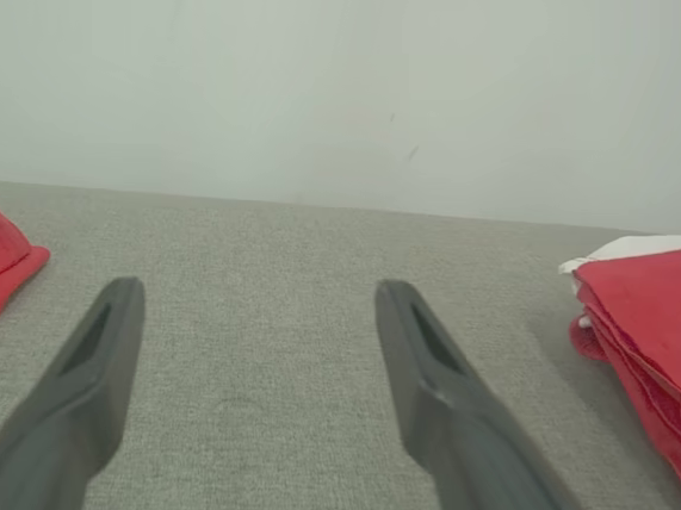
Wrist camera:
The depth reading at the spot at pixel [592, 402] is three hundred five millimetres.
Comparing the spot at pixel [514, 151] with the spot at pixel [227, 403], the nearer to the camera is the spot at pixel [227, 403].
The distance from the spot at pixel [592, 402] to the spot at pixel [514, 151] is four hundred thirty-four millimetres.
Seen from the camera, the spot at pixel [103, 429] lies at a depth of eighty millimetres.
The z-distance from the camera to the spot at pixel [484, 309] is three hundred sixty-two millimetres.
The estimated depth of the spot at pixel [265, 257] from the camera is three hundred sixty-six millimetres.
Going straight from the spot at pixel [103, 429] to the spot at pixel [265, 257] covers two hundred eighty-eight millimetres.
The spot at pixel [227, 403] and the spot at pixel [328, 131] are four hundred thirty-four millimetres apart.
